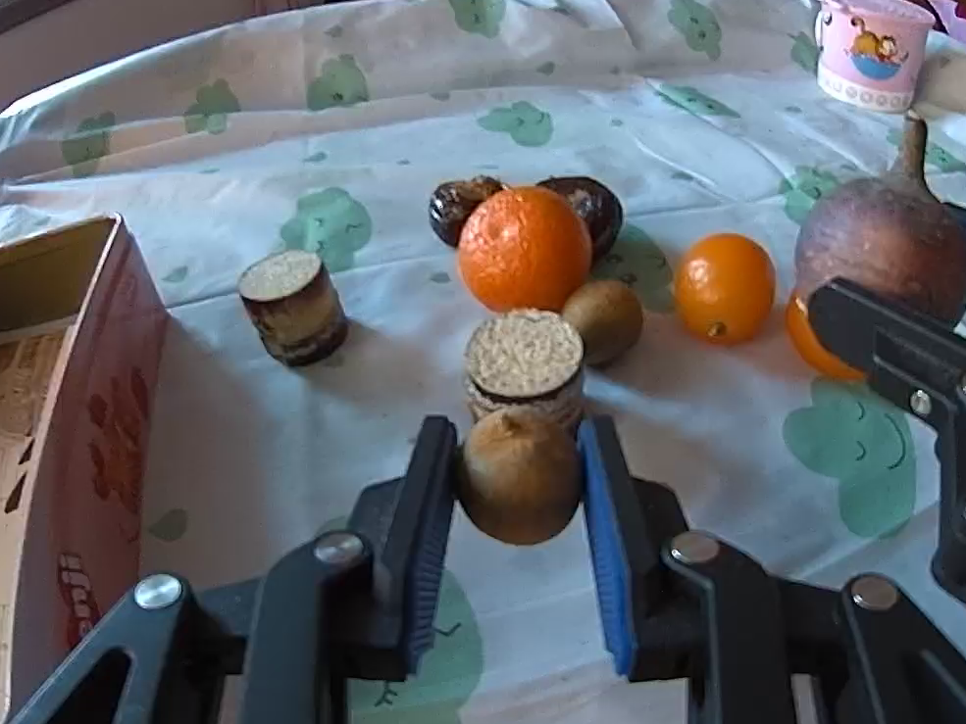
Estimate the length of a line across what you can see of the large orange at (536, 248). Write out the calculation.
Physical size ≈ 4.5 cm
Endpoints: (458, 248), (590, 248)
Apparent size = 590 − 458 = 132 px
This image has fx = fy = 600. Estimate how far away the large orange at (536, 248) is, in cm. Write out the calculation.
Distance from the camera = focal length × physical size ÷ apparent size = 600 × 4.5 ÷ 132 = 20.5 cm
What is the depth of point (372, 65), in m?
0.396
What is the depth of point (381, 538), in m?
0.082
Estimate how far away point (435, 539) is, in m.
0.091
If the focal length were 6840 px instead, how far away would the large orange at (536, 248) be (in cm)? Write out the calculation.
Distance from the camera = focal length × physical size ÷ apparent size = 6840 × 4.5 ÷ 132 = 233.2 cm
